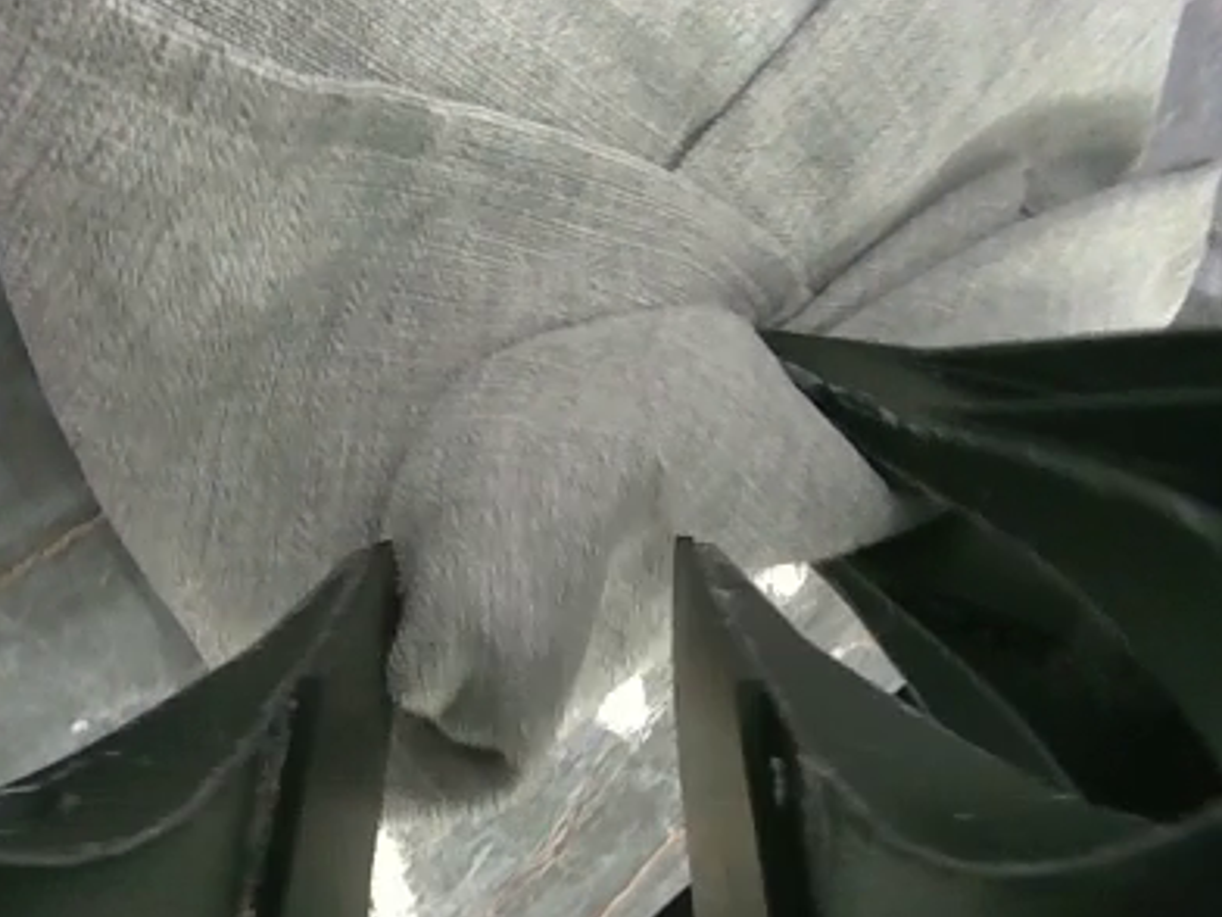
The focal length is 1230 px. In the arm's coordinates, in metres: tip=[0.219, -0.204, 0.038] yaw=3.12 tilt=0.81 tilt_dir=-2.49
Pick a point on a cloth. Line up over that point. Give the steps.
Cloth: pixel (437, 51)
Going straight down, the gripper lands at: (530, 573)
Gap right in the image ≈ 0.011 m (measured parallel to the ground, though from here the point appears left of the landing spot)
Gap up in the image ≈ 0.058 m
Image right, in the arm's axes = (cos(yaw), sin(yaw)) = (cos(3.12), sin(3.12)) = (-1.000, 0.022)
Image up, in the arm's axes = (-sin(yaw), cos(yaw)) = (-0.022, -1.000)
Move = gap right × image right + gap up × image up = 0.011 × (-1.000, 0.022) + 0.058 × (-0.022, -1.000) = (-0.012, -0.058) m
New position = tip + move = (0.219, -0.204) + (-0.012, -0.058) = (0.207, -0.262) m
Length of the move = √((-0.012)² + (-0.058)²) = 0.059 m
Already lined up (within 0.02 m)? 0.059 ≥ 0.02, so no
